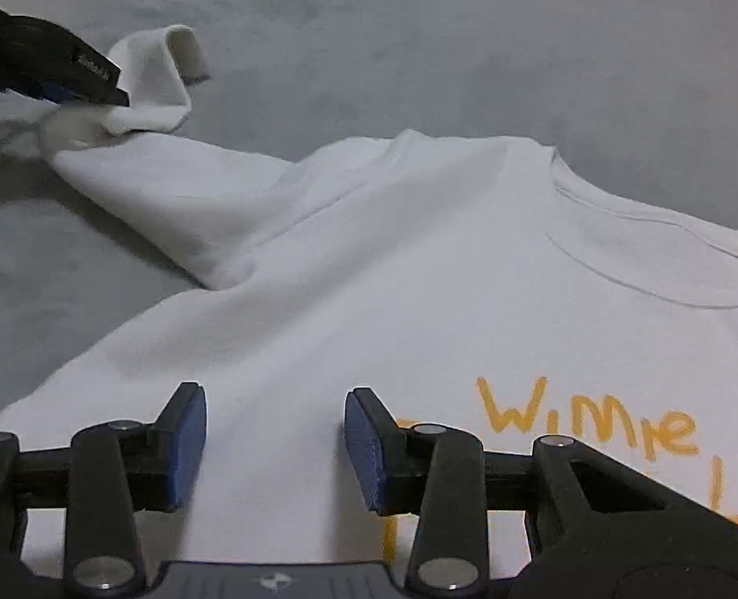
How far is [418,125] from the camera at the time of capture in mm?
335

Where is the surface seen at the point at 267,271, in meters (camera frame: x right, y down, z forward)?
(-0.038, -0.010, 0.216)

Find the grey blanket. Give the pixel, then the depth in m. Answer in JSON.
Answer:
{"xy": [506, 48], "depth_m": 0.447}

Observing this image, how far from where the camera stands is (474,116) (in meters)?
0.347

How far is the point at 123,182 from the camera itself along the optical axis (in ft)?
0.816

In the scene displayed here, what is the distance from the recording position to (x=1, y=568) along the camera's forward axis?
0.164ft

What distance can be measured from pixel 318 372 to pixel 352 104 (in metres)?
0.221

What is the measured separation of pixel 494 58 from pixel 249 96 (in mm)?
199

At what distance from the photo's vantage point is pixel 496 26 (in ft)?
1.629

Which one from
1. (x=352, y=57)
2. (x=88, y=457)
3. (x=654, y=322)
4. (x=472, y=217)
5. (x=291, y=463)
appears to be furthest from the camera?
(x=352, y=57)

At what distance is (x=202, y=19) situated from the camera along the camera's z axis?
494mm

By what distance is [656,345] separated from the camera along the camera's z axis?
197 millimetres

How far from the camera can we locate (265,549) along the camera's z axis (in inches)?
5.67

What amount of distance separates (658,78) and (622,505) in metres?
0.453

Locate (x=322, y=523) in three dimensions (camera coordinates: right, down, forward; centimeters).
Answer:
(-1.1, 6.1, 15.1)

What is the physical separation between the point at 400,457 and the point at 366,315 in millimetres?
107

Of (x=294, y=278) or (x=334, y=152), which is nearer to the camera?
(x=294, y=278)

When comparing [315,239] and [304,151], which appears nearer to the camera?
[315,239]
